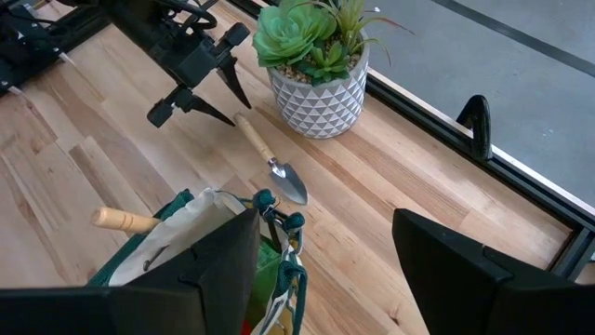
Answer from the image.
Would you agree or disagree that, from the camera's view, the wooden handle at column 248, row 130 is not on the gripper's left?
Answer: Disagree
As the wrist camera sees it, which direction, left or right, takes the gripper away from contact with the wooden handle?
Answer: Right
